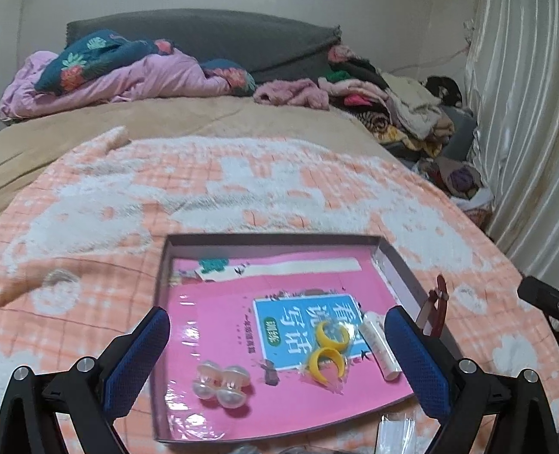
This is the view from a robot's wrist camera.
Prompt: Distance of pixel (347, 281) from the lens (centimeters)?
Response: 33.6

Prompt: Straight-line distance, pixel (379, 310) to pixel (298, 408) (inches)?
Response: 6.5

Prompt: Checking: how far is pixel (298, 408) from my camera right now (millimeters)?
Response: 192

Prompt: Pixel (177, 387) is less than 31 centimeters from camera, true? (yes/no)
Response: Yes

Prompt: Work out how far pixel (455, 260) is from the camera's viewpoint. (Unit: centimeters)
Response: 42.5

